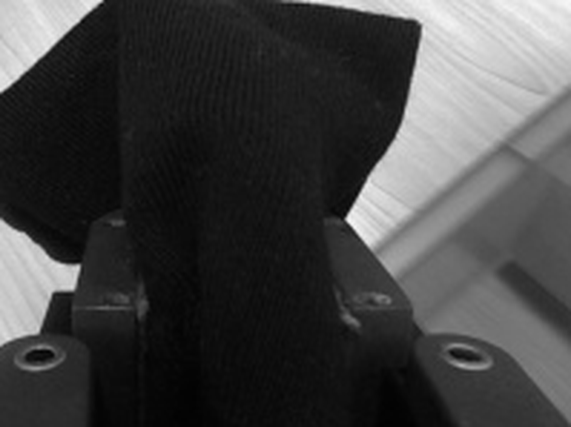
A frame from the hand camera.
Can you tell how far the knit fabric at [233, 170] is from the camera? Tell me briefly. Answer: The camera is 3.1 inches from the knit fabric at [233, 170].
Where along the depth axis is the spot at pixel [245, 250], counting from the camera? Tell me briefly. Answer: It's roughly 3.0 inches from the lens.
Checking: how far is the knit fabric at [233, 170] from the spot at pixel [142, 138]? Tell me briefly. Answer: Somewhere around 0.5 inches.
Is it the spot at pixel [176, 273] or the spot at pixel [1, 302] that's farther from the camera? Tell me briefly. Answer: The spot at pixel [1, 302] is further away.
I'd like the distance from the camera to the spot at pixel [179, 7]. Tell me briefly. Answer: I'd say 3.3 inches.
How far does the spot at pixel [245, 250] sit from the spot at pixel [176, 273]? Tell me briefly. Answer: The distance is about 0.4 inches.
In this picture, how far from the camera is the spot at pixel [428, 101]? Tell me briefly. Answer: I'd estimate 10.4 inches.
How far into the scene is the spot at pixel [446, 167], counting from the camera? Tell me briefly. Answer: 9.8 inches from the camera.
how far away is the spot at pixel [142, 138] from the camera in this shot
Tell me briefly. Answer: The depth is 3.2 inches.
